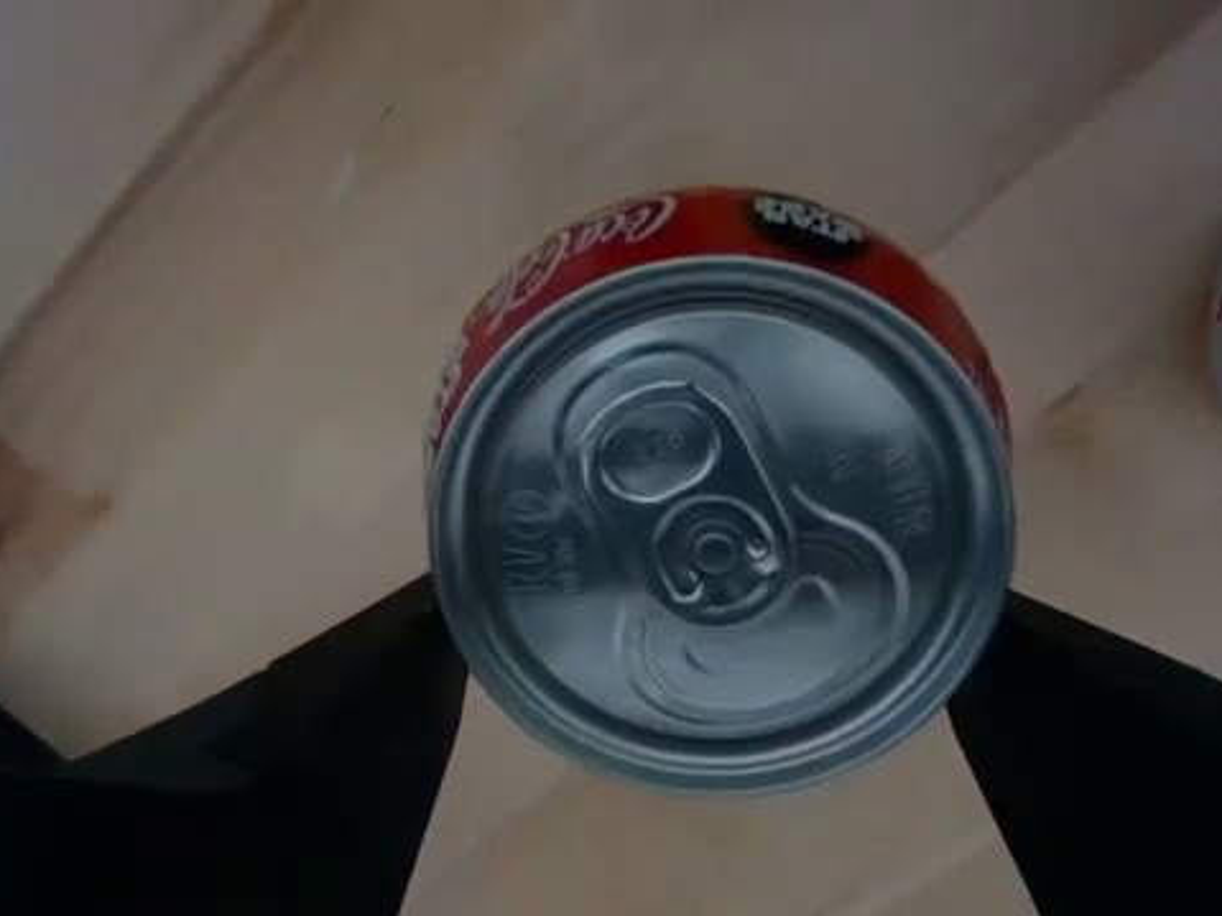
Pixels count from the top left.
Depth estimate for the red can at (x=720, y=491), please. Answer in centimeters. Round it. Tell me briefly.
The camera sees the red can at (x=720, y=491) at a depth of 8 cm.
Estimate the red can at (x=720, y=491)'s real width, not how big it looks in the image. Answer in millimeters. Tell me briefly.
In reality, the red can at (x=720, y=491) is 56 mm wide.
